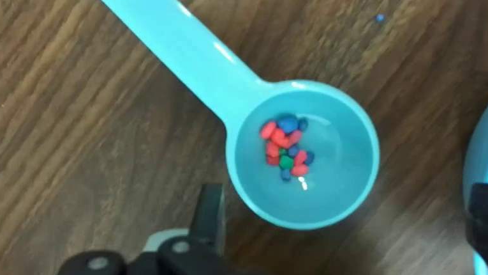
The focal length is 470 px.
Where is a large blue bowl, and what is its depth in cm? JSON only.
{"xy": [483, 159], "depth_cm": 18.3}
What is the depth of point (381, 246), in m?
0.248
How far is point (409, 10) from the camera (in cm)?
21.6
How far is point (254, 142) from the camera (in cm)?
21.4
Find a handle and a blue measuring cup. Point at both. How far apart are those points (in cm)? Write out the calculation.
Handle: pixel (208, 68), depth ≈ 20.4 cm
Blue measuring cup: pixel (307, 203), depth ≈ 21.3 cm
Difference in the image plane ≈ 7.4 cm
Depth difference = 21.3 - 20.4 = 0.9 cm
Total distance = sqrt(difference in the image plane^2 + depth difference^2) = sqrt(7.4^2 + 0.9^2) = 7.5 cm
